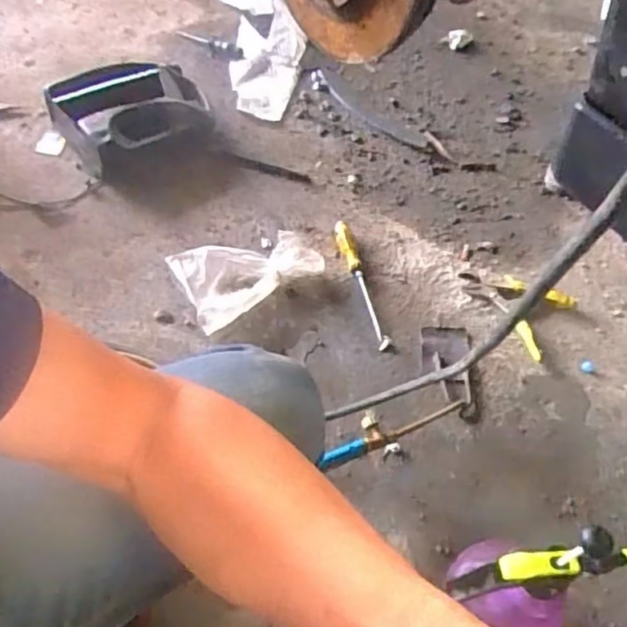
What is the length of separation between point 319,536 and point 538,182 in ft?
3.73

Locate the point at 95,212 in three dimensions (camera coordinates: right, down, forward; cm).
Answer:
(-40.5, -18.6, 115.5)

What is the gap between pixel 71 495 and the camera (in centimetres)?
46.1

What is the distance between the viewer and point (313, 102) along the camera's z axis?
1392 mm

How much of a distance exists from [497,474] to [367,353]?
0.889ft

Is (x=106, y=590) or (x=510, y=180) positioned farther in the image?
(x=510, y=180)

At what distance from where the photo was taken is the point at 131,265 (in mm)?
1095

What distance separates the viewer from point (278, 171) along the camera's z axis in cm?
124.7

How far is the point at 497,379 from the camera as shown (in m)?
1.02

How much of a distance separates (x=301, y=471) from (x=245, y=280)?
0.74 m

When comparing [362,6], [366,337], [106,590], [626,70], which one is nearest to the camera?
[626,70]

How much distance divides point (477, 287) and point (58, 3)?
1.23 metres

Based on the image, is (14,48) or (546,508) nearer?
(546,508)

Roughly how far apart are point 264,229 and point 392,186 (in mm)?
288

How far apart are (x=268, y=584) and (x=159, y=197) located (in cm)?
96.7

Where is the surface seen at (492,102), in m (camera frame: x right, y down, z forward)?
(0.413, -0.487, 1.437)

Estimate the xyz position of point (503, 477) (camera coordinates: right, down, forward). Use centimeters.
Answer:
(28.1, 24.3, 92.5)

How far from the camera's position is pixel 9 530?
0.44 meters

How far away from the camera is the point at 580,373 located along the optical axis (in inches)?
40.85

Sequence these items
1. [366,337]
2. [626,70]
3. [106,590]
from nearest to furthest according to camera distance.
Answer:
[626,70] → [106,590] → [366,337]

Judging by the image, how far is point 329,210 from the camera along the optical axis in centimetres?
120.0

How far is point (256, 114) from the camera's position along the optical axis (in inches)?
53.23

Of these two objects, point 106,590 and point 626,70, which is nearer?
point 626,70
